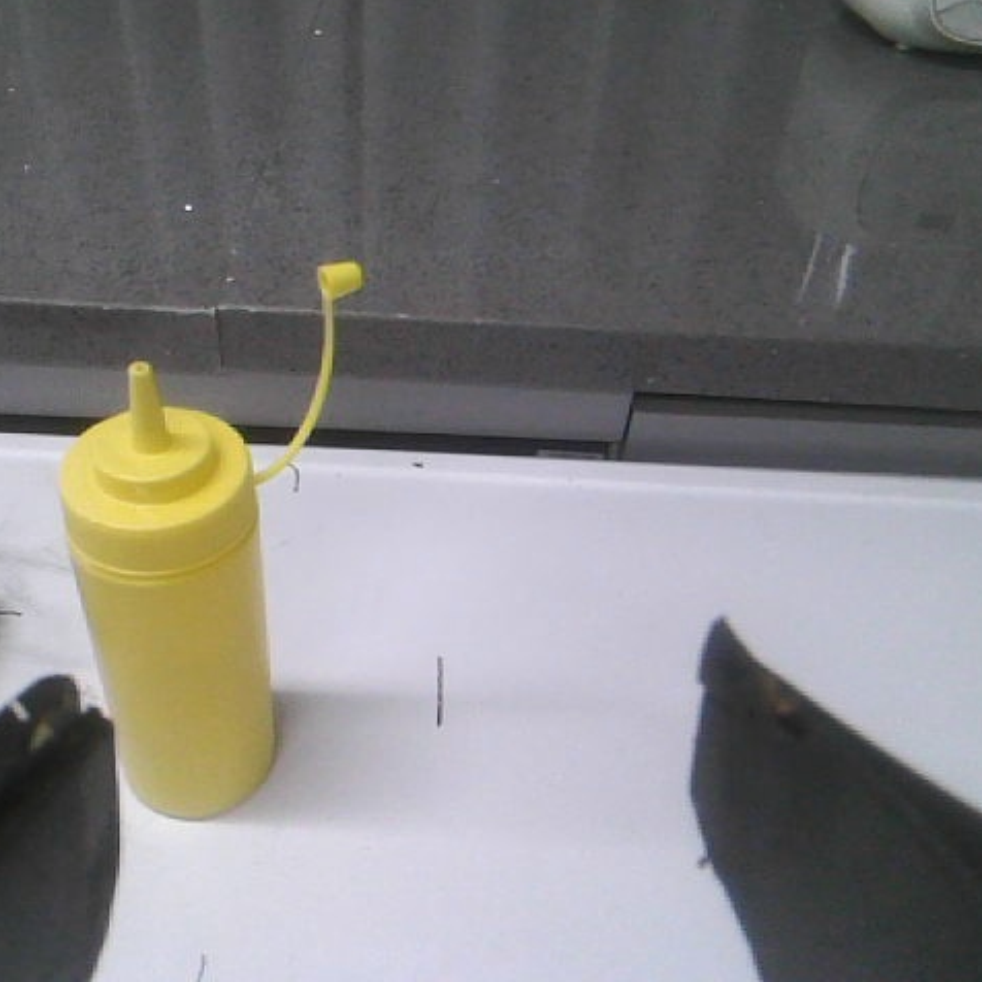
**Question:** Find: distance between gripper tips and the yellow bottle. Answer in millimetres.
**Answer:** 200

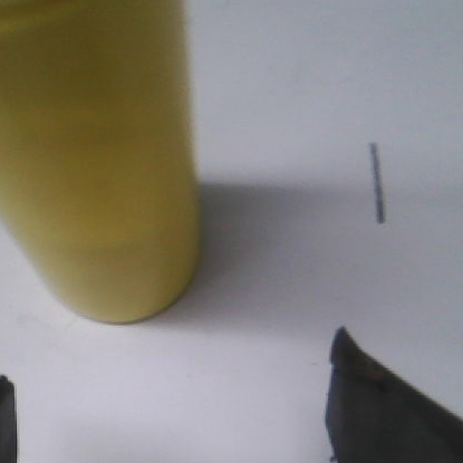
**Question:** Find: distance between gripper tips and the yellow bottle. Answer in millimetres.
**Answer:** 65

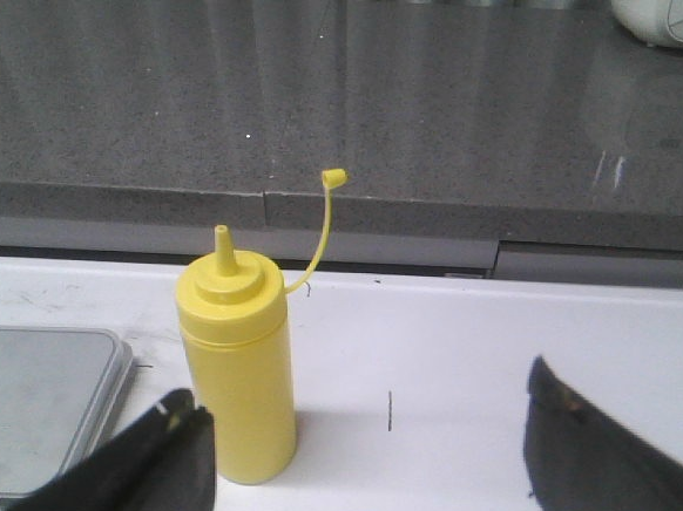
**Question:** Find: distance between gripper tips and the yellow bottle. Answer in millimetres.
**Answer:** 203

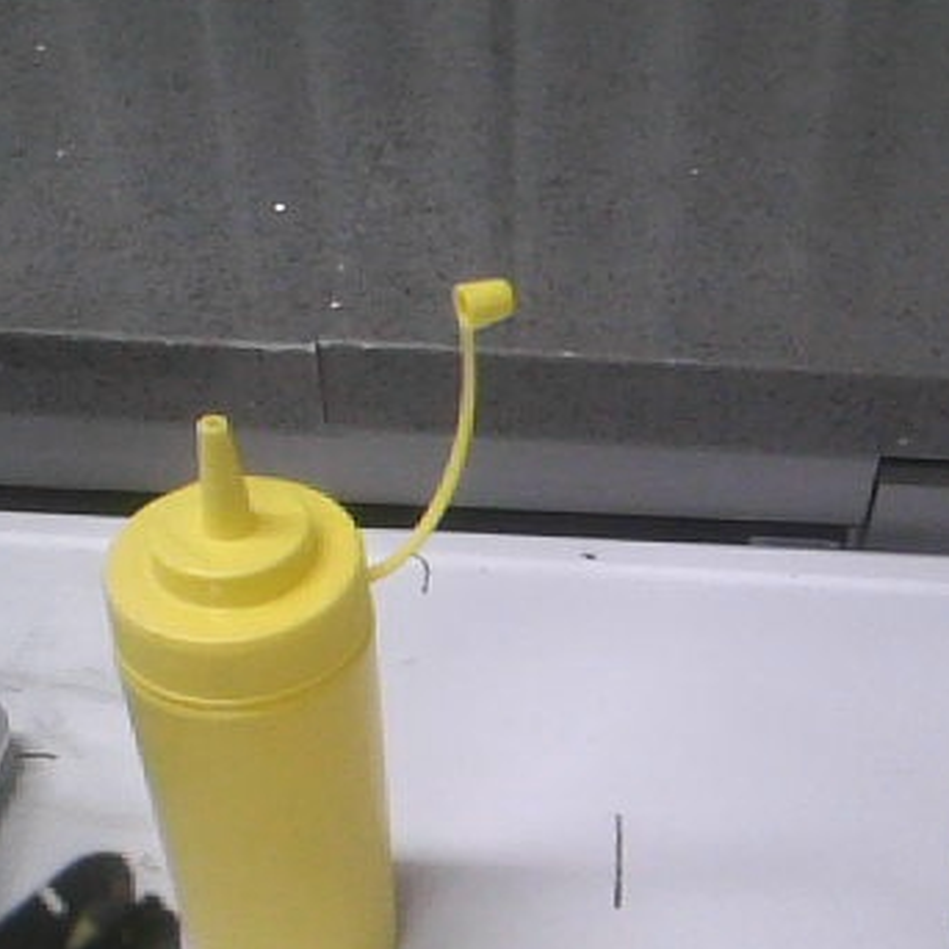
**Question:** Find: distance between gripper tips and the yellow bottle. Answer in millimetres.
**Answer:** 197

